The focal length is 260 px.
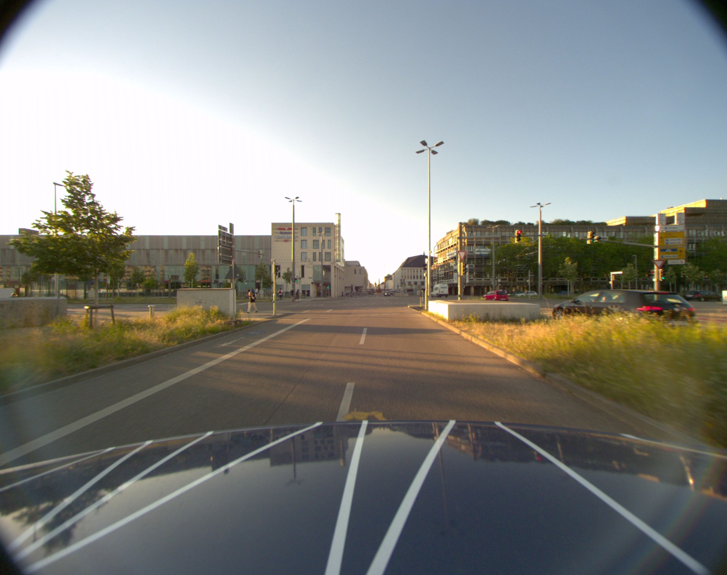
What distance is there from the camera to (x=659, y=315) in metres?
7.35

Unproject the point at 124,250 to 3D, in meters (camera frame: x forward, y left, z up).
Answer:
(9.99, 9.16, 1.39)

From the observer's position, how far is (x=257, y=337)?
31.1ft

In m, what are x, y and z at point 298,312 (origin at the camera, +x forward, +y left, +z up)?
(20.40, 5.12, -2.01)

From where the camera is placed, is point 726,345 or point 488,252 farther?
point 488,252

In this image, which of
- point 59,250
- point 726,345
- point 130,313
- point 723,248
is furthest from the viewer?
point 723,248

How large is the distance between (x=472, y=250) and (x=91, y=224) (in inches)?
3119

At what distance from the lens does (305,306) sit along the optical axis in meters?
26.6

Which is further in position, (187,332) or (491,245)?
(491,245)

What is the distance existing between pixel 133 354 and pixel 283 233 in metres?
70.8

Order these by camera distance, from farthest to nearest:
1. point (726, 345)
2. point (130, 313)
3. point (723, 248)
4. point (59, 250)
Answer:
point (723, 248) → point (130, 313) → point (59, 250) → point (726, 345)

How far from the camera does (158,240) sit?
7221cm

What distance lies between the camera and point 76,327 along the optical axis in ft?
31.8

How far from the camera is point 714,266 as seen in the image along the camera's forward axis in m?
65.1

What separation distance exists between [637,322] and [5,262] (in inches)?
4830

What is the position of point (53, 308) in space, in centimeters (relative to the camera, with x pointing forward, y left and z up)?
(1401, 1665, -117)

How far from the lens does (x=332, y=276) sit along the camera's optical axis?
240ft

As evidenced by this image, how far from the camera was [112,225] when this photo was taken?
33.6ft

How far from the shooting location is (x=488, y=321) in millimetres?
10347

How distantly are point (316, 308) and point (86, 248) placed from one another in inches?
641

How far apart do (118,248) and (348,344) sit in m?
10.2

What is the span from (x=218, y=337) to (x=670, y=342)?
11.7 meters

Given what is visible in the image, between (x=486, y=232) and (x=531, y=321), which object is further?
(x=486, y=232)
